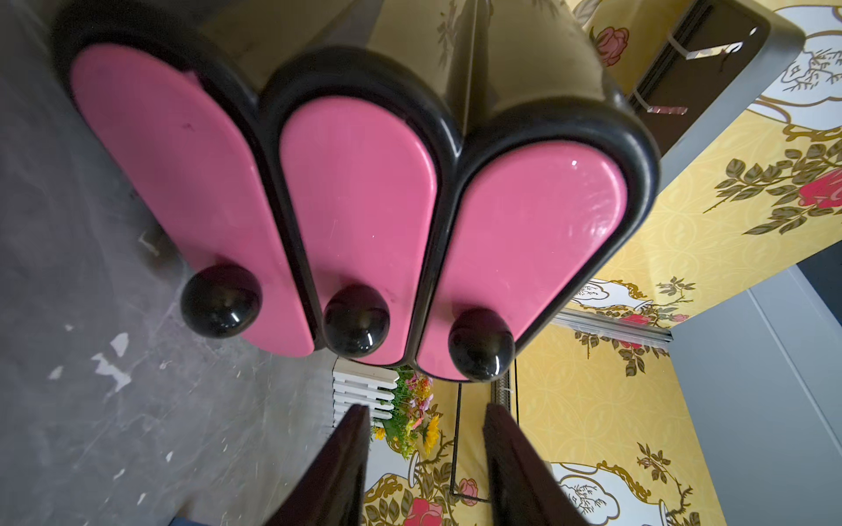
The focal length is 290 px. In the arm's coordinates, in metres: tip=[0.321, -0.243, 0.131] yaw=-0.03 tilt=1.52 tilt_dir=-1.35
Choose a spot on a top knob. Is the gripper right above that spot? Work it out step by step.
Top knob: pixel (480, 344)
Where the gripper would land: (22, 349)
Offset right in the image: about 0.012 m
Offset up in the image: about -0.033 m
Image right, in the arm's axes = (cos(yaw), sin(yaw)) = (cos(-0.03), sin(-0.03)) = (1.000, -0.030)
Image up, in the arm's axes = (-sin(yaw), cos(yaw)) = (0.030, 1.000)
Move = offset right * image right + offset up * image up = 0.012 * (1.000, -0.030) + (-0.033) * (0.030, 1.000) = (0.011, -0.033) m
Target = tip + move = (0.321, -0.243) + (0.011, -0.033) = (0.332, -0.276) m
Length of the move = sqrt(0.011^2 + (-0.033)^2) = 0.035 m
Lined up (within 0.02 m)? 0.035 >= 0.02, so no
